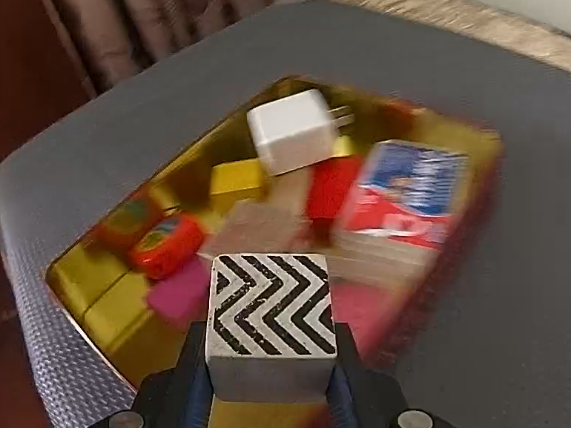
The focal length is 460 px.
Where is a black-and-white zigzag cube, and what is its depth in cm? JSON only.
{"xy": [271, 317], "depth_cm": 10.7}
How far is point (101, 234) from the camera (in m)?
0.281
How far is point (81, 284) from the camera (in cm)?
27.8
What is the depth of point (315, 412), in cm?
17.7
